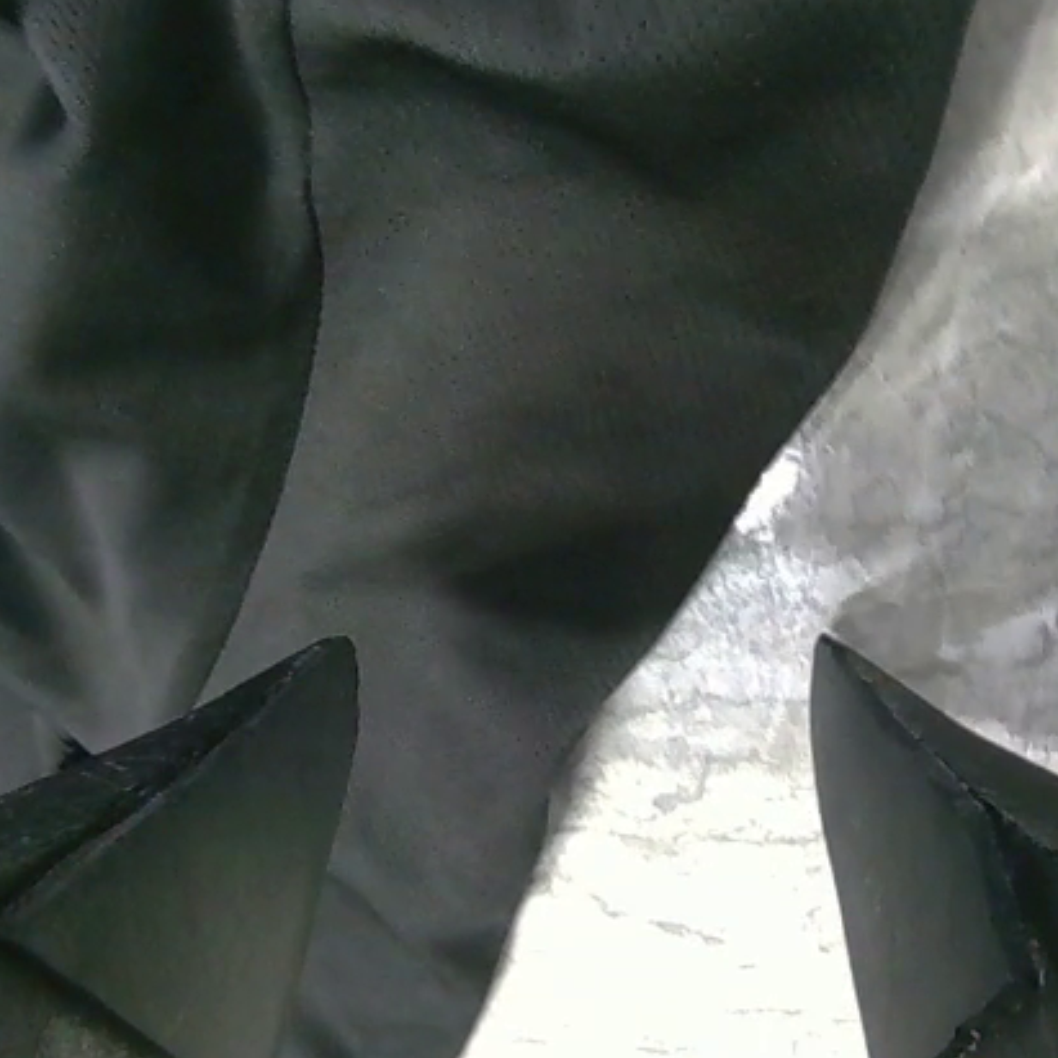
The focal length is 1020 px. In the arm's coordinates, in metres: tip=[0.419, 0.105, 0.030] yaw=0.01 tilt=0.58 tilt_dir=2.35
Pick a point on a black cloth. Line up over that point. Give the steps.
Black cloth: pixel (266, 289)
Spot straight below the gripper: (613, 627)
Error right in the picture: about -0.045 m
Error up in the picture: about 0.051 m
Picture right, in the arm's axes = (cos(yaw), sin(yaw)) = (cos(0.01), sin(0.01)) = (1.000, 0.010)
Picture up, in the arm's axes = (-sin(yaw), cos(yaw)) = (-0.010, 1.000)
Move = error right * picture right + error up * picture up = -0.045 * (1.000, 0.010) + 0.051 * (-0.010, 1.000) = (-0.046, 0.051) m
Goal = tip + move = (0.419, 0.105) + (-0.046, 0.051) = (0.373, 0.156) m
Length of the move = sqrt((-0.046)^2 + 0.051^2) = 0.069 m
Already lined up (within 0.02 m)? 0.069 >= 0.02, so no
